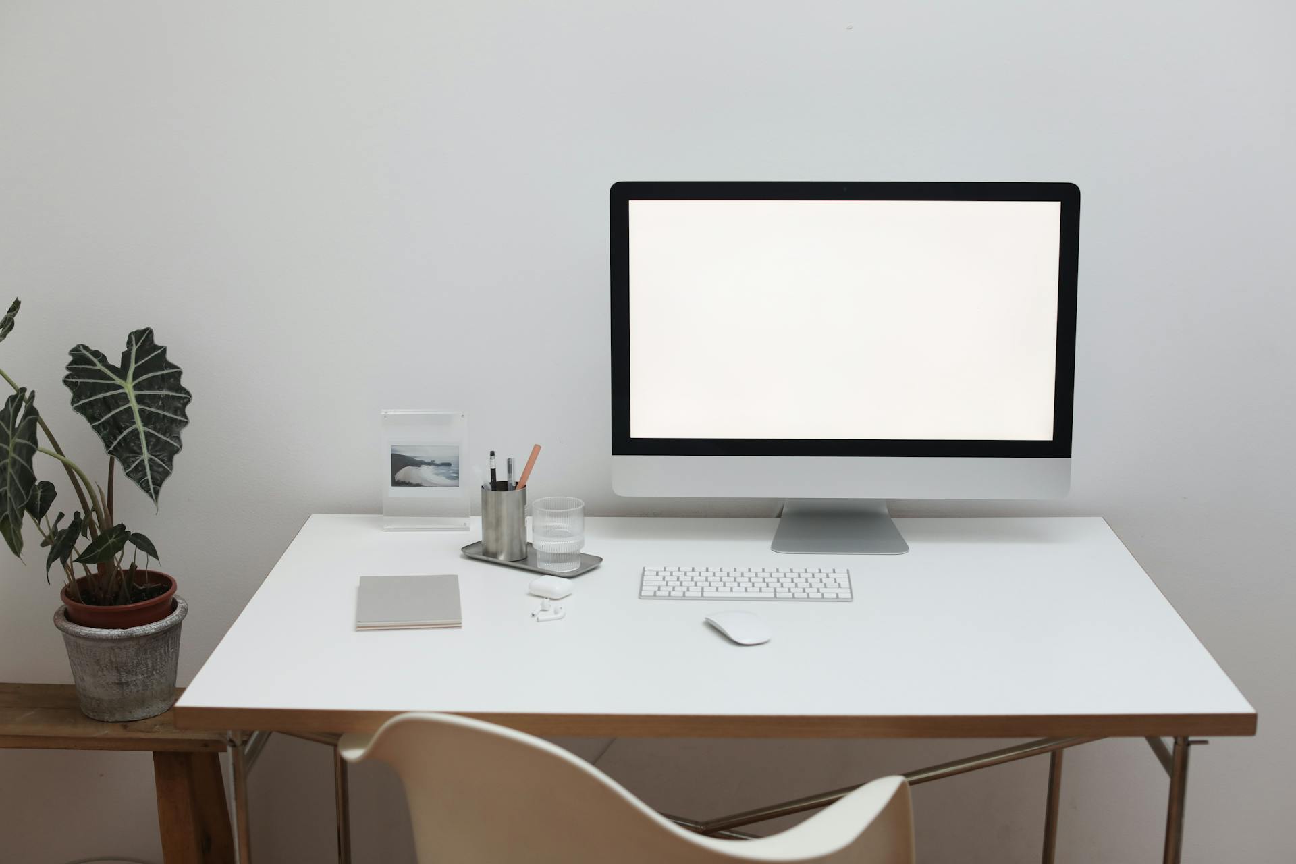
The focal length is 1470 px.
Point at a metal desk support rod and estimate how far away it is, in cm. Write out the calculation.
Location: (911, 777)
Edges: (705, 828), (1098, 738)
Apparent span = √((1098 − 705)² + (828 − 738)²) = 403 px
Real span ≈ 56.0 cm
Depth = focal length × real span / apparent span = 1470 × 56.0 / 403 = 204.3 cm
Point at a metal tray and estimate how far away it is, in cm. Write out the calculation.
Location: (530, 561)
Edges: (462, 551), (601, 562)
Apparent span = √((601 − 462)² + (562 − 551)²) = 139 px
Real span ≈ 19.1 cm
Depth = focal length × real span / apparent span = 1470 × 19.1 / 139 = 202.0 cm
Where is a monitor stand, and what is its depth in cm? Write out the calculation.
Location: (838, 528)
Edges: (779, 526), (898, 530)
Apparent span = √((898 − 779)² + (530 − 526)²) = 119 px
Real span ≈ 17.1 cm
Depth = focal length × real span / apparent span = 1470 × 17.1 / 119 = 211.2 cm
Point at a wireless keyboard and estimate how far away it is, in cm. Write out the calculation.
Location: (745, 584)
Edges: (639, 582), (849, 584)
Apparent span = √((849 − 639)² + (584 − 582)²) = 210 px
Real span ≈ 27.2 cm
Depth = focal length × real span / apparent span = 1470 × 27.2 / 210 = 190.4 cm
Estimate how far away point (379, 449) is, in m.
2.227
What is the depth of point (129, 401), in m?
2.040
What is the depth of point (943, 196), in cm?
197.9
